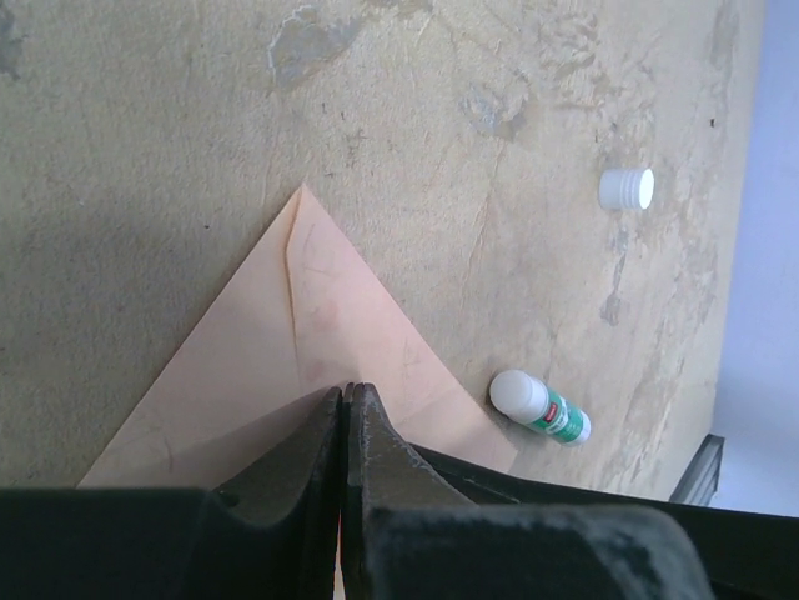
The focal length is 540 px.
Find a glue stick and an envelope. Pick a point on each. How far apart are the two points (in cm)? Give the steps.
Glue stick: pixel (527, 400), depth: about 20.7 cm
Envelope: pixel (306, 330), depth: about 14.1 cm
Difference in the image plane: about 8.2 cm
Depth difference = 20.7 - 14.1 = 6.6 cm
Straight-line distance = sqrt(difference in the image plane^2 + depth difference^2) = sqrt(8.2^2 + 6.6^2) = 10.5 cm
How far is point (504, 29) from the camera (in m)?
0.187
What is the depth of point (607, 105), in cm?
26.2
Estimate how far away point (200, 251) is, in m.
0.115
